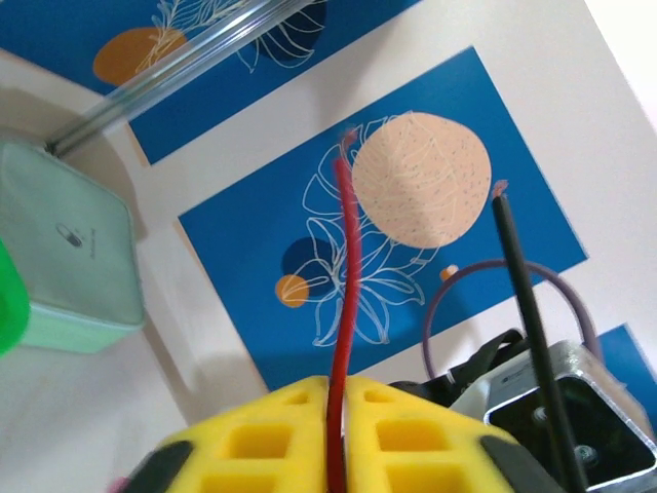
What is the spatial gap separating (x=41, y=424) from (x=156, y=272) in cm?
34.8

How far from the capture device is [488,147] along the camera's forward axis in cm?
69.0

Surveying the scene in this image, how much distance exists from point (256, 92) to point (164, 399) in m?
0.563

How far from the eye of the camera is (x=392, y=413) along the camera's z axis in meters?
0.073

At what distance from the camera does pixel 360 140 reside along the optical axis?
0.718 m

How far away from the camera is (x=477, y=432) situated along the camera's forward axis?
0.214 ft

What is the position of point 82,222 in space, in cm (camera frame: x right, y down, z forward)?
(-35.5, -3.4, 57.7)

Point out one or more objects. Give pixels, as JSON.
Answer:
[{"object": "red cable", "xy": [350, 293]}]

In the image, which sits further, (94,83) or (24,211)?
(94,83)

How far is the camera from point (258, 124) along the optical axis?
29.20 inches

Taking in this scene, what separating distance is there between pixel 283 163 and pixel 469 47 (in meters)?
0.378

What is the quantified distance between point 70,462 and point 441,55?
805mm

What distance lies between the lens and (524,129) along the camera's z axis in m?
0.681

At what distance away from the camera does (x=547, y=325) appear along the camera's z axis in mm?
689

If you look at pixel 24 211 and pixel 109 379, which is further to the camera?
pixel 109 379

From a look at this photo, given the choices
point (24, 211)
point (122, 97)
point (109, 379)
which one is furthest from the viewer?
point (122, 97)

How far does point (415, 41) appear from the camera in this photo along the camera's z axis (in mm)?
697

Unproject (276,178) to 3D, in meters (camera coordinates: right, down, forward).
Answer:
(-0.096, -0.124, 0.742)
